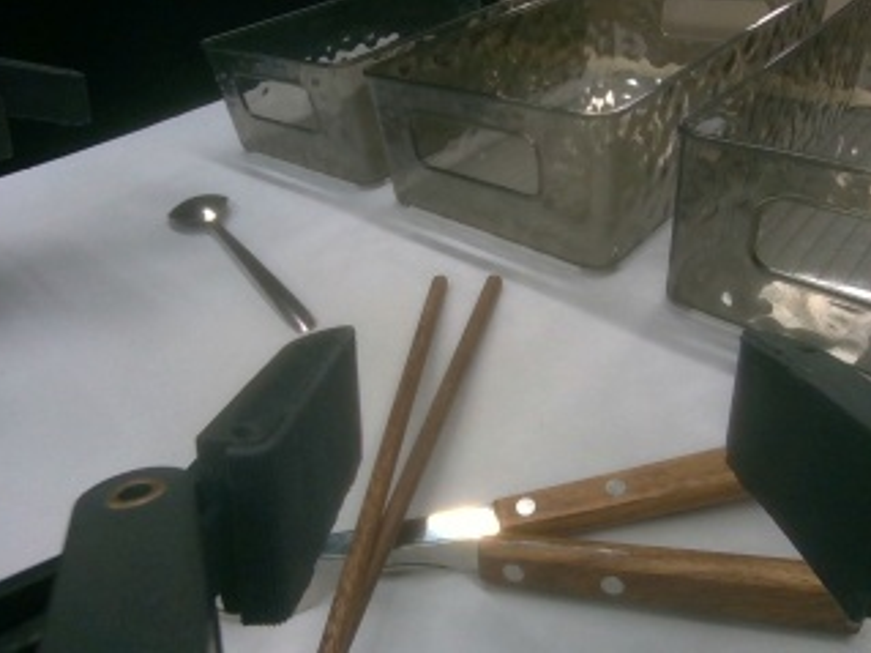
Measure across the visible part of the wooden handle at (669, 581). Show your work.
Actual span ≈ 1.5 cm
Edge pixels: (666, 608), (673, 551)
Span in the image = √((673 − 666)² + (608 − 551)²) = 57 px
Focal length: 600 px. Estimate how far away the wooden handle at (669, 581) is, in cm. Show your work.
Depth = focal length × actual span / span in the image = 600 × 1.5 / 57 = 15.8 cm
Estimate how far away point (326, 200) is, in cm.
36.9
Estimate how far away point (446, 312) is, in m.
0.27
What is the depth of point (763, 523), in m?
0.17
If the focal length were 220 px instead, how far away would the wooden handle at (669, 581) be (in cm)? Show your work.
Depth = focal length × actual span / span in the image = 220 × 1.5 / 57 = 5.8 cm
